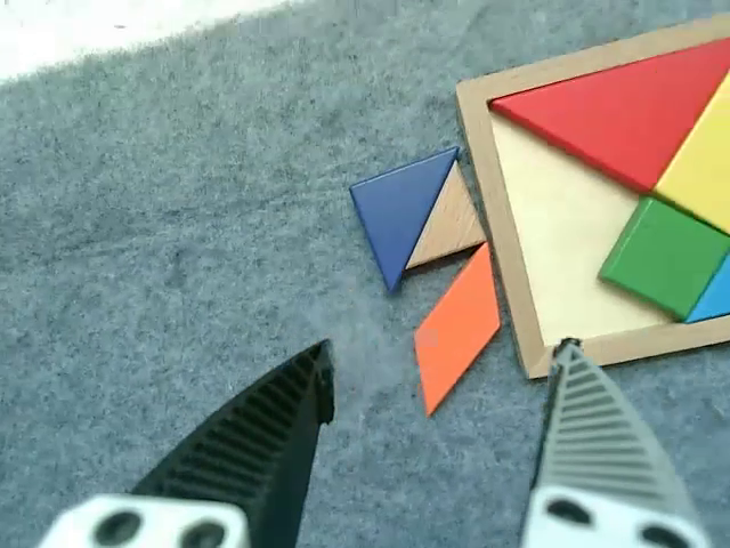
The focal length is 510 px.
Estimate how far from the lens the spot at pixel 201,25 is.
22.1 cm.
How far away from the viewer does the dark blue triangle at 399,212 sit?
20.6 cm.
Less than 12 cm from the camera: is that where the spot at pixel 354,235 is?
No.
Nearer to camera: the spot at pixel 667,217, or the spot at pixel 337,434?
The spot at pixel 667,217.
